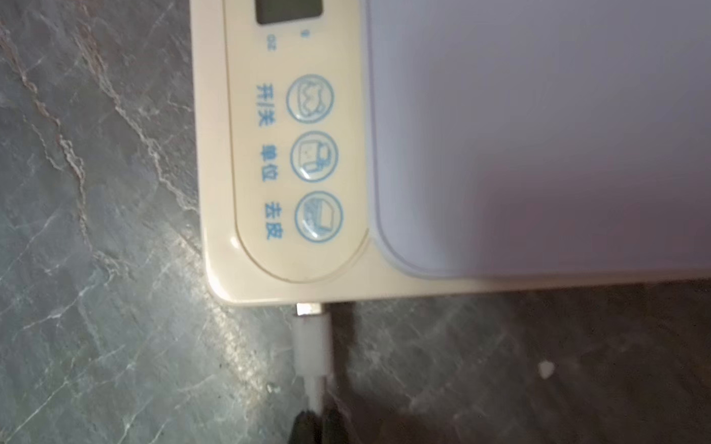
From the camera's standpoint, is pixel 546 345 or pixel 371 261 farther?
pixel 546 345

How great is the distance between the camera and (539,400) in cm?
10.4

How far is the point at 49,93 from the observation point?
0.112m

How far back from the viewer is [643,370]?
10.6 centimetres

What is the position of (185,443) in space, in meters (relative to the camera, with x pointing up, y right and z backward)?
(-0.067, -0.055, -0.101)

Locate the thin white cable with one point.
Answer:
(315, 389)

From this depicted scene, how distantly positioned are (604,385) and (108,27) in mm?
191

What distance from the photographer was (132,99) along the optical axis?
112mm

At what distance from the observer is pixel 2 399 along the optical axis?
0.331 ft

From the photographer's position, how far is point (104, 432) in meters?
0.100

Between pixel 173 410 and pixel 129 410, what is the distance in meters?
0.016

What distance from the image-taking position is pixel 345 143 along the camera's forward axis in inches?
3.56

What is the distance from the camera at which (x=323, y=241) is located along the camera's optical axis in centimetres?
8.7

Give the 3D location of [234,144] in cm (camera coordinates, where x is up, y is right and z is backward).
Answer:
(2.0, -3.3, -9.1)

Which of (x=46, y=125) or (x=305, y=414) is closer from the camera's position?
(x=305, y=414)

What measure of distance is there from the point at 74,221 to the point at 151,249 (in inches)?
1.21

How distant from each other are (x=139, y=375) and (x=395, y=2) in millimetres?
128
